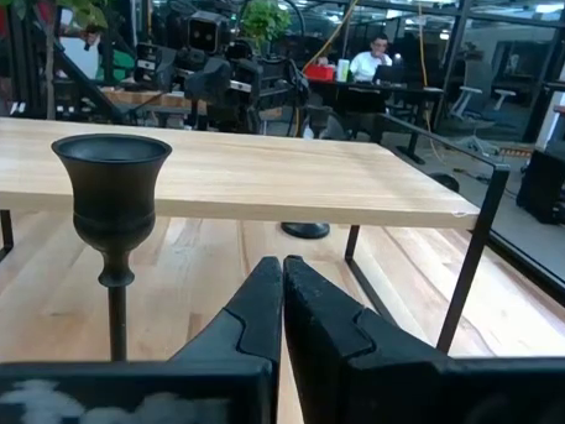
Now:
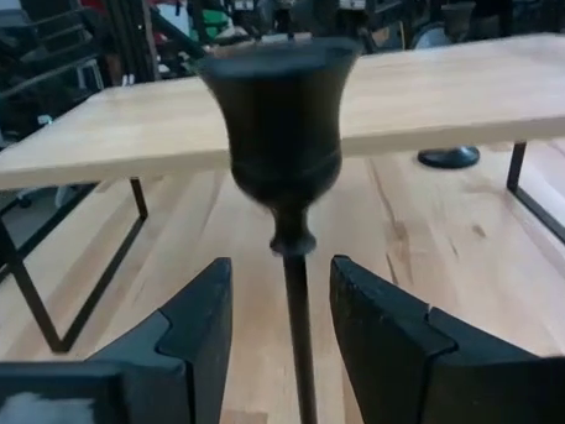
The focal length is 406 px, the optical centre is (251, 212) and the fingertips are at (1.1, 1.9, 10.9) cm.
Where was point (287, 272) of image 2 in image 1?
[109, 301]
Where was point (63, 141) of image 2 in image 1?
out of view
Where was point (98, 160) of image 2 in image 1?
out of view
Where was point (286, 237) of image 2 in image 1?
[112, 273]
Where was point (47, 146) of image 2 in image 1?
out of view
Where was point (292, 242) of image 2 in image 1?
[117, 276]
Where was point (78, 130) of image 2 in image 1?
out of view
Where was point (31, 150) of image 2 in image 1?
out of view
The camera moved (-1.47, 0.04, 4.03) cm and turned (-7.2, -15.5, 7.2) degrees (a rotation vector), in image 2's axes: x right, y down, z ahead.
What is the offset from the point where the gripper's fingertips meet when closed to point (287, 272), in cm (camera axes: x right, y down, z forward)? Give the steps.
In image 1: (109, 301)
Lens distortion: small
With the camera's turn undone = (109, 301) rotated by (7.2, 15.5, -7.2) degrees = (234, 255)
Shift in x = 234 - 287 = -53 px
Pixels from centre = 234 - 251 = -17 px
Depth = (focal length × move right - pixels from centre × move ahead) / shift = (406 × (-1.47) - (-17) × 4.03) / (-53) = (-596.82 - (-68.51)) / (-53) = -528.31 / (-53) = 10.0 cm
Right of the camera = (x - centre x) × depth / focal length = (287 - 251) × 10.0 / 406 = 0.9 cm
Down from the camera = (y - centre y) × depth / focal length = (272 - 212) × 10.0 / 406 = 1.5 cm
From the fingertips = (right, down, depth) - fingertips = (0.9, 1.5, 10.0) - (1.1, 1.9, 10.9) = (-0.2, -0.4, -0.9) cm
Would closing now pinch that exact spot? yes
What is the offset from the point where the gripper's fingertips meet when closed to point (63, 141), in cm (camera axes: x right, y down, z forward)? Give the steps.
In image 1: out of view, so can't triangulate
Depth ≈ 25.6 cm
Right of the camera = (x - centre x) × depth / focal length = (63 - 251) × 25.6 / 406 = -11.9 cm
Down from the camera = (y - centre y) × depth / focal length = (141 - 212) × 25.6 / 406 = -4.5 cm
From the fingertips = (right, down, depth) - fingertips = (-11.9, -4.5, 25.6) - (1.1, 1.9, 10.9) = (-13.0, -6.4, 14.7) cm
Would closing now pinch that exact spot? no
